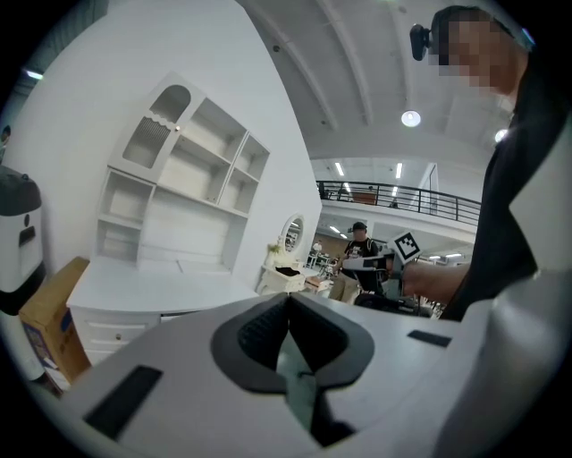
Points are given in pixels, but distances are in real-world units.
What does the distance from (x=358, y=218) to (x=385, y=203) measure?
3.765 feet

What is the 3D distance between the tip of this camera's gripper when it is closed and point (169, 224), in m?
1.105

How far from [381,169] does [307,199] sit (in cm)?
524.5

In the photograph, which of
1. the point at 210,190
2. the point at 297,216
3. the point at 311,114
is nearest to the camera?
the point at 210,190

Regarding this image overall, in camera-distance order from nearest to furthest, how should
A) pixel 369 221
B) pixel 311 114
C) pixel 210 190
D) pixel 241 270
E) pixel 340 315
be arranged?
pixel 340 315 < pixel 210 190 < pixel 241 270 < pixel 369 221 < pixel 311 114

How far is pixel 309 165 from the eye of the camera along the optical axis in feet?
6.911

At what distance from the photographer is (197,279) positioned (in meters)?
0.760

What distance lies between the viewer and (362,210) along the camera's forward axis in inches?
155.00

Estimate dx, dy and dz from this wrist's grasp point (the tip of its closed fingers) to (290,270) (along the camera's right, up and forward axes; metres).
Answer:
(0.040, -0.495, 1.604)

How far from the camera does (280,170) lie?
5.170 feet

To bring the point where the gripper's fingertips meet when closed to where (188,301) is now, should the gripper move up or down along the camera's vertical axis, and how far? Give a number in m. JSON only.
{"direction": "down", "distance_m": 0.300}

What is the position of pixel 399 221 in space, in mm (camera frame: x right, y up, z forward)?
(3363, 216, 3341)

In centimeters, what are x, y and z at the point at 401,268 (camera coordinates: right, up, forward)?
(26.1, -9.1, 24.4)

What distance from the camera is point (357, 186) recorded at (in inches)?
178.33

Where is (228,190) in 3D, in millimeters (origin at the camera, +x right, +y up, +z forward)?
(-516, 336, 1123)

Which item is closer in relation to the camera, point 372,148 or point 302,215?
point 302,215

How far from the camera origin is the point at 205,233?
1037 millimetres

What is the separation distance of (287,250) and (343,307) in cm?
201.9

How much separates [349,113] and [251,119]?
4.899 m

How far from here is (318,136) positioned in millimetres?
4902

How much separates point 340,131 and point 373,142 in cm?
137.8

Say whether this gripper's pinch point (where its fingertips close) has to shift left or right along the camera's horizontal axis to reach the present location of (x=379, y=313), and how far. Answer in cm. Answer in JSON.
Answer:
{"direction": "right", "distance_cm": 5.3}

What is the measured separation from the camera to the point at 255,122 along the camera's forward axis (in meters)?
1.134

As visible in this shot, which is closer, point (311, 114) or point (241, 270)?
point (241, 270)

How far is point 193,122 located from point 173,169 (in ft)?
1.295

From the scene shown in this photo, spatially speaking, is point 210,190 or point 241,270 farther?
point 241,270

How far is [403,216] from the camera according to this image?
3245 millimetres
